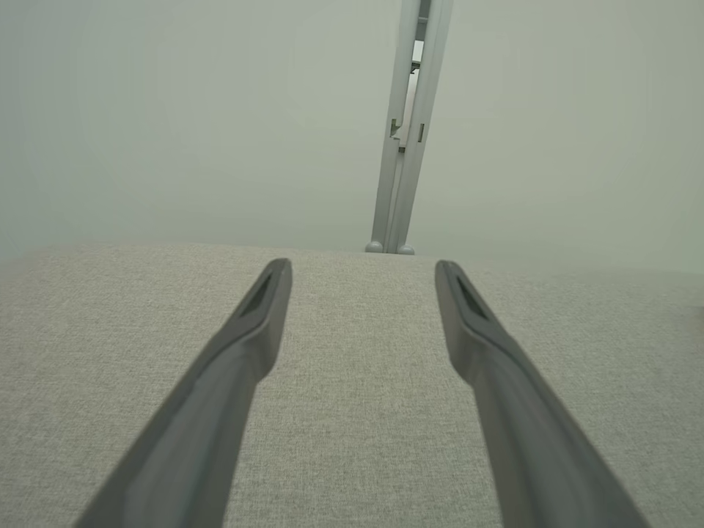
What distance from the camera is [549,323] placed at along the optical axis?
0.36m

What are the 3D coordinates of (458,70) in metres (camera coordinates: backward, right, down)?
(-0.637, 0.195, -0.354)

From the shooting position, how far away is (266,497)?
198 millimetres

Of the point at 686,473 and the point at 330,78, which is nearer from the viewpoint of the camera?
the point at 686,473

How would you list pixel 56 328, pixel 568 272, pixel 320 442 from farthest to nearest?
1. pixel 568 272
2. pixel 56 328
3. pixel 320 442

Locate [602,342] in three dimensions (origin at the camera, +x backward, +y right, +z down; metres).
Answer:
(-0.341, 0.241, 0.076)

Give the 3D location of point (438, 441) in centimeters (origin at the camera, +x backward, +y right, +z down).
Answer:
(-23.7, 5.7, 11.6)

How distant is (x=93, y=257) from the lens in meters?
0.40

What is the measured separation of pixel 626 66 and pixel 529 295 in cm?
57.8

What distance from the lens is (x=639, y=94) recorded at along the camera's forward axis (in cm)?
68.0

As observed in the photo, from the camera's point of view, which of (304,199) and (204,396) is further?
(304,199)

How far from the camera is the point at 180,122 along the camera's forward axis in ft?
2.13

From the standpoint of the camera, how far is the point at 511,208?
777 millimetres

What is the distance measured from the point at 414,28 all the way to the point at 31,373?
0.70 meters

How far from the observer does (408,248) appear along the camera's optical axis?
31.50 inches

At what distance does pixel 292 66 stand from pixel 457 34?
0.972 ft

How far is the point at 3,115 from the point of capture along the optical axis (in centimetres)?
60.9

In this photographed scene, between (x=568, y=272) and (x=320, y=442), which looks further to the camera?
(x=568, y=272)

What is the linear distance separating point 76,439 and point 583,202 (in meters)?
0.92

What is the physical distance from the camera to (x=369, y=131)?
0.69 meters

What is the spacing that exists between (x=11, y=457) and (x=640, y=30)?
1008 mm

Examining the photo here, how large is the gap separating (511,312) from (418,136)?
43.8 centimetres

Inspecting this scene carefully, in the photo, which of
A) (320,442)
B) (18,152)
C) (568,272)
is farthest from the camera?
(18,152)
